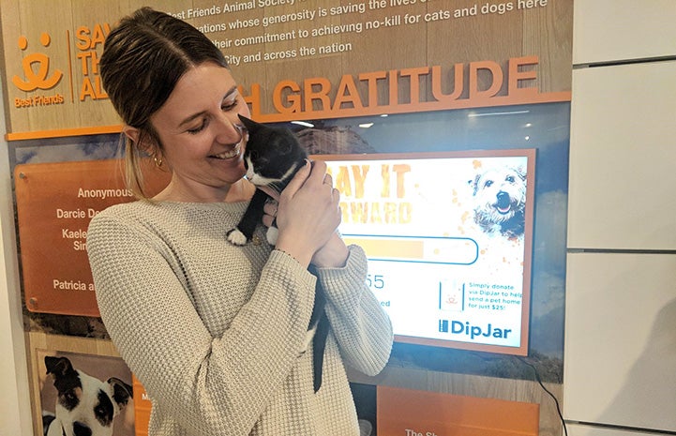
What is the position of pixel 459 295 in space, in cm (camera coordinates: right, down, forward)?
(33, 21, 115)

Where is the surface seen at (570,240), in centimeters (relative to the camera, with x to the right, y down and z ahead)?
(59, 6, 107)

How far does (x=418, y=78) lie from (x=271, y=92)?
1.49 ft

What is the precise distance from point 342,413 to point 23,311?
5.22 ft

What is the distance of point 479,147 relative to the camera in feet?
3.65

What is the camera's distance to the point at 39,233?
1.60m

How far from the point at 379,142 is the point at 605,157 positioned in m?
0.57

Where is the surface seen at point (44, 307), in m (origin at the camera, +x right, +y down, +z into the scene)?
(-1.13, 0.34, 1.63)

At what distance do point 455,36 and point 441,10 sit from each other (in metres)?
0.08

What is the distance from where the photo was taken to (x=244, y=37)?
132 centimetres

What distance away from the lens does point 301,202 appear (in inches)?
26.2

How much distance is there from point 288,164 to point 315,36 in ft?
2.25

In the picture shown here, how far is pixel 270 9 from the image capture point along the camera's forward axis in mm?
1278

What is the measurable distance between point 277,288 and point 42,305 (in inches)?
59.3

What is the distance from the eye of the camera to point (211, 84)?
67 centimetres

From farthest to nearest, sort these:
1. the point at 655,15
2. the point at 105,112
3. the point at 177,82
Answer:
the point at 105,112
the point at 655,15
the point at 177,82

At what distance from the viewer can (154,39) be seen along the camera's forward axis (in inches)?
25.5

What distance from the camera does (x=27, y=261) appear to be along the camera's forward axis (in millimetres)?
1634

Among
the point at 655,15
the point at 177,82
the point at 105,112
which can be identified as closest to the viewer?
the point at 177,82

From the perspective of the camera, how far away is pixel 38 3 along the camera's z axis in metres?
1.52

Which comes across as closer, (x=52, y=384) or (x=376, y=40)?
(x=376, y=40)

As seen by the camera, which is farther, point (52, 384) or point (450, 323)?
point (52, 384)

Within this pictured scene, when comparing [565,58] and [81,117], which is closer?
[565,58]
